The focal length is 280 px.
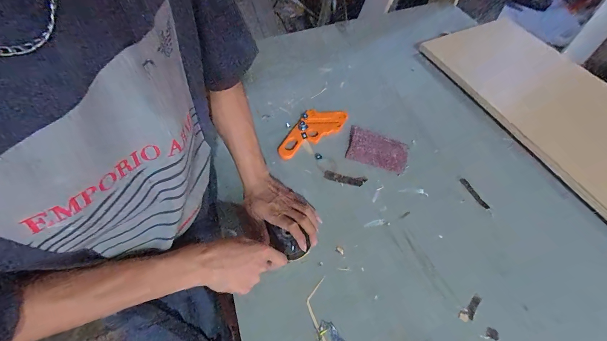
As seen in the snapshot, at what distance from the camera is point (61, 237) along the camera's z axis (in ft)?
0.808

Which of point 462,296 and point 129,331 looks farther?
point 129,331

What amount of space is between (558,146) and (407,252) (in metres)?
0.655

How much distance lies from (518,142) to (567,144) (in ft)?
0.979

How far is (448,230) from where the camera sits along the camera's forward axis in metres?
0.511

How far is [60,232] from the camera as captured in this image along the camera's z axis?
0.243 m

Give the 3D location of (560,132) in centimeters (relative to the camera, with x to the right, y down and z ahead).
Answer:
(71.2, -10.4, 78.4)

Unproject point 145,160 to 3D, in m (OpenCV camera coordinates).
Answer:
(-0.161, -0.010, 0.287)

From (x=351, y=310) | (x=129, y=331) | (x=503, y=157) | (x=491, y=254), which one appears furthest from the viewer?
(x=129, y=331)

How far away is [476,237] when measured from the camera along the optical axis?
19.75 inches

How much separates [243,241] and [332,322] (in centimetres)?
18.3

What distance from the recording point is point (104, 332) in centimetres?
112.2

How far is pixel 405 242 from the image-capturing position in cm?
50.1

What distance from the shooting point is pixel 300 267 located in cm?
46.9

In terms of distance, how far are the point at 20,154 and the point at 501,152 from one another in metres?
0.754

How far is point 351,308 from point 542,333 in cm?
27.7

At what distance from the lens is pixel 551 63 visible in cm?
76.6

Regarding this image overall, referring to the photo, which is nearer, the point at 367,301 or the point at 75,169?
the point at 75,169

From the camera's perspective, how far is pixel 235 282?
15.10 inches

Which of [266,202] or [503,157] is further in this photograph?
[503,157]

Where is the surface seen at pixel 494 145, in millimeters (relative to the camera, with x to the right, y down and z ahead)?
(423, -54, 628)

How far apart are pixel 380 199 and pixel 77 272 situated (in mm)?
464

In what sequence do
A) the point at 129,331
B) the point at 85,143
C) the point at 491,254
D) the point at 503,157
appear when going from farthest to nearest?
the point at 129,331 → the point at 503,157 → the point at 491,254 → the point at 85,143
